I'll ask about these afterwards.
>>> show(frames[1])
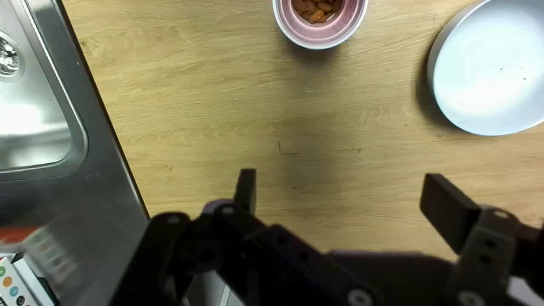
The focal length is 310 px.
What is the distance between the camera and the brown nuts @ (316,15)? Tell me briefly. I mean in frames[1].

Looks like 16.1 inches.

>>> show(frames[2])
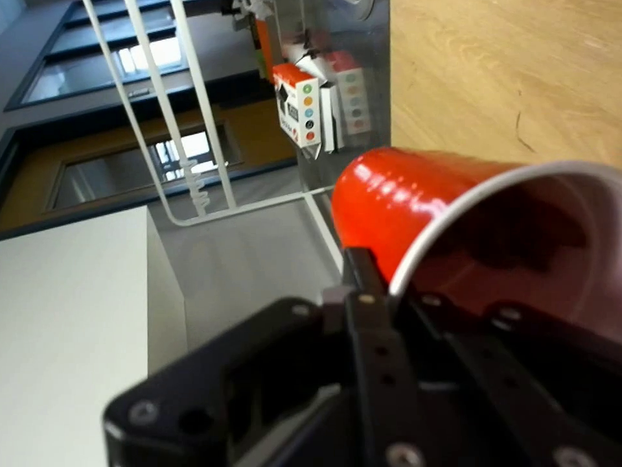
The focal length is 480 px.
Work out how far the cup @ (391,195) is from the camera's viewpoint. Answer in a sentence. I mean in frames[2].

I'd estimate 6.6 inches.

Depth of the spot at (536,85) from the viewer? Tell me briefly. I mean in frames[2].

Roughly 16.0 inches.

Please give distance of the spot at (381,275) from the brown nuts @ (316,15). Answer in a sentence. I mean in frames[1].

I get 15.3 inches.

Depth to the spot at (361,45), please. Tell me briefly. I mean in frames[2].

31.0 inches or so.

